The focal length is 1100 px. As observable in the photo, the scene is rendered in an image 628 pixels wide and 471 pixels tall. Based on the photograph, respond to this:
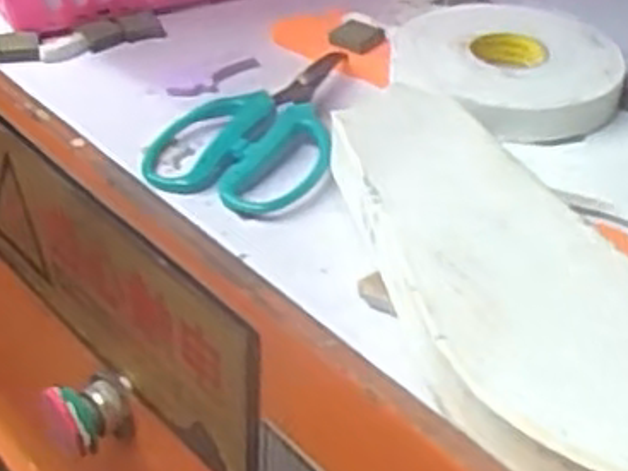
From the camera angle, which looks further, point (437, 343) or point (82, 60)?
point (82, 60)

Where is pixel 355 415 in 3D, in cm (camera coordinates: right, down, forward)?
(1.5, 6.7, 41.2)

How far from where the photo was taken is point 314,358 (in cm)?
42.2

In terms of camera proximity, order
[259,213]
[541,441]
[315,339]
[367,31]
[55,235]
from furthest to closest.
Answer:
[367,31], [55,235], [259,213], [315,339], [541,441]

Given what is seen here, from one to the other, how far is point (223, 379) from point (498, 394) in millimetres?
153

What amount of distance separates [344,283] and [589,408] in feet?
0.429

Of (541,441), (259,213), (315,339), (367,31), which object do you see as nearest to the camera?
(541,441)

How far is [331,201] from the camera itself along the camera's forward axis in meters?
0.515

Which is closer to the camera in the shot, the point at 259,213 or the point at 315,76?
the point at 259,213

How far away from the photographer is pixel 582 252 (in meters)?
0.441

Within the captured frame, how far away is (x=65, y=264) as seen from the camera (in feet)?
1.911

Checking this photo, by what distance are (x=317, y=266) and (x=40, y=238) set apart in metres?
0.197

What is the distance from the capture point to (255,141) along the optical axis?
54.3 cm

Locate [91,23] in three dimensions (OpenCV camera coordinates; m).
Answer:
(-0.131, -0.125, 0.639)

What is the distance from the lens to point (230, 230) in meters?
0.495

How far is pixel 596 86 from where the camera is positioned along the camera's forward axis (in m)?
0.559

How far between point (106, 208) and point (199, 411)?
10.4 cm

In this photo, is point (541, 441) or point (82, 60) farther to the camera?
point (82, 60)

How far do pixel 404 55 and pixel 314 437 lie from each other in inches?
9.11

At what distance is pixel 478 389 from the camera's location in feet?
1.218

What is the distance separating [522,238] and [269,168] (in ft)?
0.463

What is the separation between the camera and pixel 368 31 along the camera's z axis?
0.635 m

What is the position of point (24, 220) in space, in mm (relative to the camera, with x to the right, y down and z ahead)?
(-160, -9, 607)
